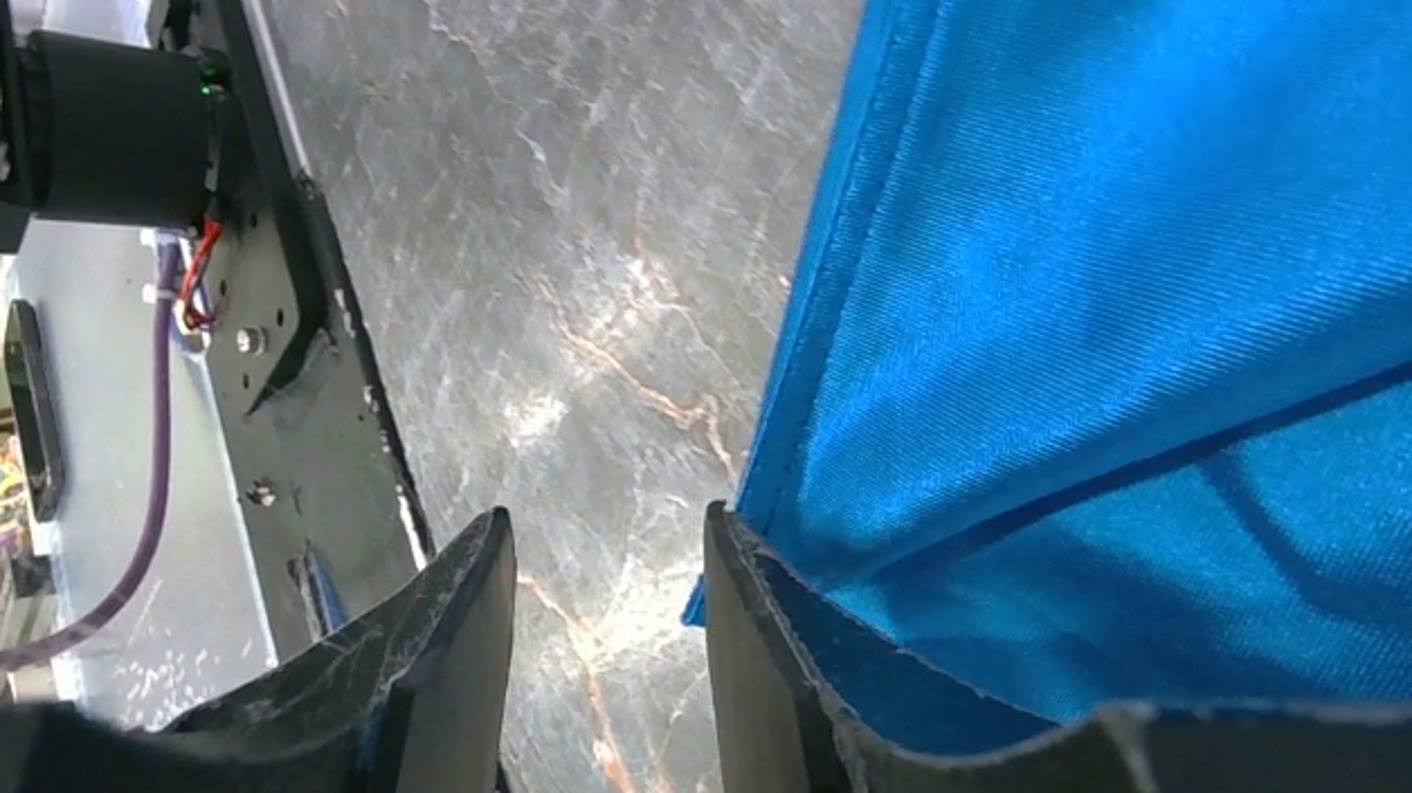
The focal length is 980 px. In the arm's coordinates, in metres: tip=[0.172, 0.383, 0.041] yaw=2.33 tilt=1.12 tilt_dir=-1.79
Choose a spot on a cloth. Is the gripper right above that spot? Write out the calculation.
Cloth: at (1161, 463)
Where the gripper would land: (766, 508)
Offset right in the image ≈ 0.069 m
Offset up in the image ≈ 0.013 m
Image right, in the arm's axes = (cos(yaw), sin(yaw)) = (cos(2.33), sin(2.33)) = (-0.688, 0.725)
Image up, in the arm's axes = (-sin(yaw), cos(yaw)) = (-0.725, -0.688)
Move = offset right × image right + offset up × image up = 0.069 × (-0.688, 0.725) + 0.013 × (-0.725, -0.688) = (-0.057, 0.041) m
New position = tip + move = (0.172, 0.383) + (-0.057, 0.041) = (0.115, 0.424) m
Distance to move = √((-0.057)² + 0.041²) = 0.070 m
Lined up (within 0.02 m)? 0.070 ≥ 0.02, so no
